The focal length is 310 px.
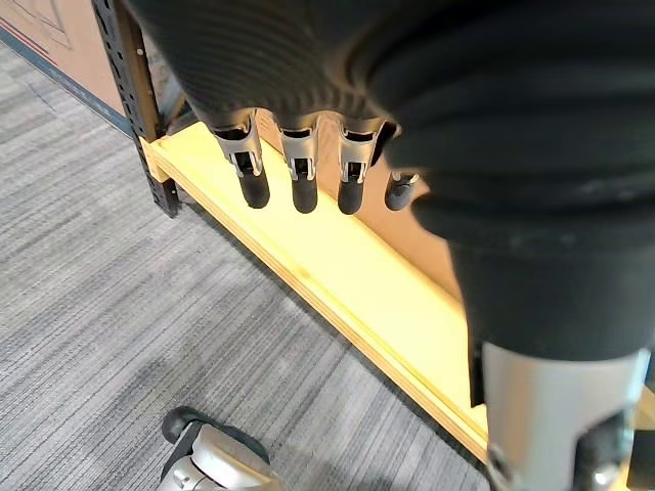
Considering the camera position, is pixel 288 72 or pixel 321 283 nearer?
pixel 288 72

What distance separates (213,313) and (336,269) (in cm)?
27.4

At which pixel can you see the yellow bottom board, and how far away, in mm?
[338, 277], 465 mm

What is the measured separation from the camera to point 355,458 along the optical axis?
566mm

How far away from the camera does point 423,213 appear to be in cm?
6.1

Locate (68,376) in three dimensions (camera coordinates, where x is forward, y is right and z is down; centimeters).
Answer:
(48.5, -42.3, 19.0)

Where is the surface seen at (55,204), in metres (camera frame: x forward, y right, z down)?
(0.577, -0.526, -0.097)

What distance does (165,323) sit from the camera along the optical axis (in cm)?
55.4

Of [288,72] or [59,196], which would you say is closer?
[288,72]

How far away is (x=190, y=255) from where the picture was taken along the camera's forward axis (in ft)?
2.013

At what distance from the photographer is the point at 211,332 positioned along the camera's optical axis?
0.571 m

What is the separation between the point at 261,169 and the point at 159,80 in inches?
15.98

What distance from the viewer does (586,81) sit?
39 mm

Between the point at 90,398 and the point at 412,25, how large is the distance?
25.39 inches

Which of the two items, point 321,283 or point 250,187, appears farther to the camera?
point 321,283

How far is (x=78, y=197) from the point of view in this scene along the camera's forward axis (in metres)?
0.593

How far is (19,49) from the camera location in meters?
0.666

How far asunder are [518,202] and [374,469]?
0.659m
